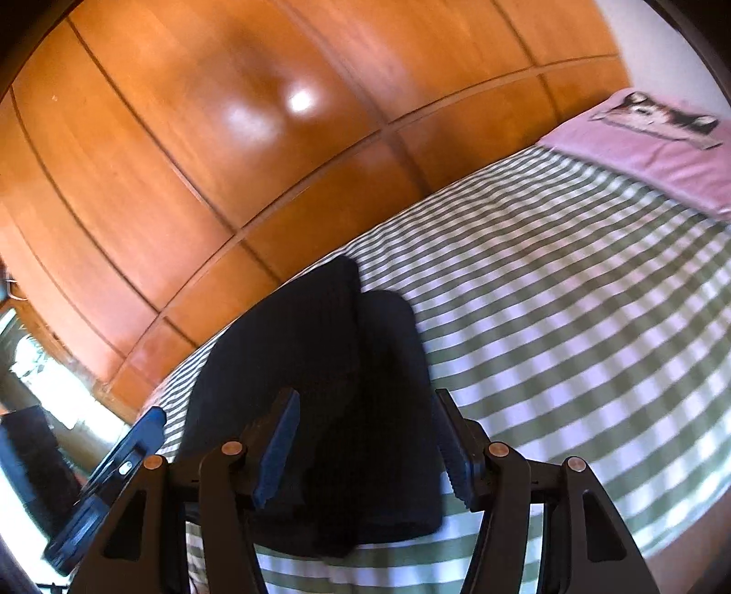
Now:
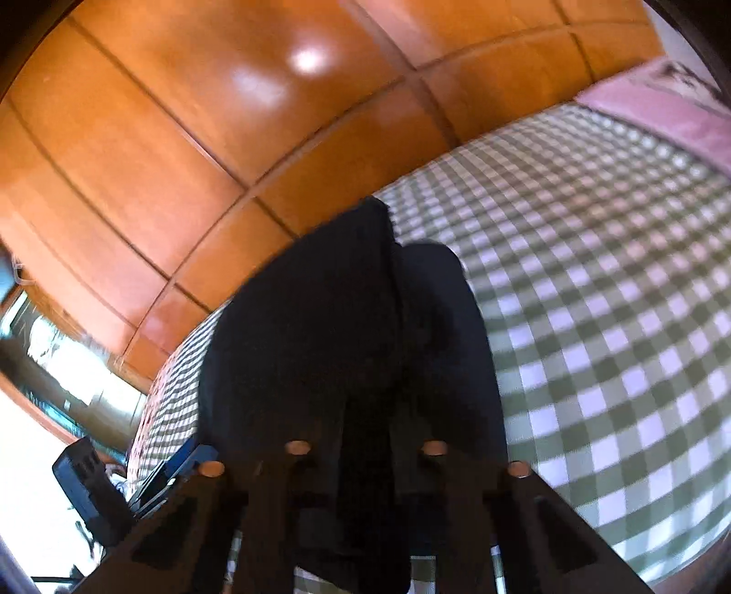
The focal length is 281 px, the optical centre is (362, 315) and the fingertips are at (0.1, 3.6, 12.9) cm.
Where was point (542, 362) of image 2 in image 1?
[477, 385]
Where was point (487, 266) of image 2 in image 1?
[439, 306]
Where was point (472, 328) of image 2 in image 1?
[417, 359]
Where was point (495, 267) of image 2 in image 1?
[445, 308]
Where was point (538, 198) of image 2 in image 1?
[491, 241]
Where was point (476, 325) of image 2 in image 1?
[419, 358]
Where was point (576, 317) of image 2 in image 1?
[509, 347]
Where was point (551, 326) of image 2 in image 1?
[488, 355]
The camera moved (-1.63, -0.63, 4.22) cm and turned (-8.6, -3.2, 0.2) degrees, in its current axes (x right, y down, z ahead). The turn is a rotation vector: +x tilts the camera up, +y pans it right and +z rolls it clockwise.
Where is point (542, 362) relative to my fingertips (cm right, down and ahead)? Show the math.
Match in image 1: (477, 385)
Lens distortion: too large to triangulate
Depth ≈ 14.4 cm
Right of the camera ≈ 11.0 cm
Down from the camera ≈ 2.9 cm
From the fingertips = (right, down, depth) - fingertips = (11.0, 2.9, 14.4) - (0.1, 3.6, 12.9) = (10.9, -0.7, 1.5) cm
Between the fingers? no
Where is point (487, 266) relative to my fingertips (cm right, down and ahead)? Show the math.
Match in image 1: (439, 306)
Lens distortion: too large to triangulate
Depth ≈ 22.1 cm
Right of the camera ≈ 10.7 cm
Down from the camera ≈ -4.2 cm
From the fingertips = (right, down, depth) - fingertips = (10.7, -4.2, 22.1) - (0.1, 3.6, 12.9) = (10.6, -7.8, 9.2) cm
Between the fingers? no
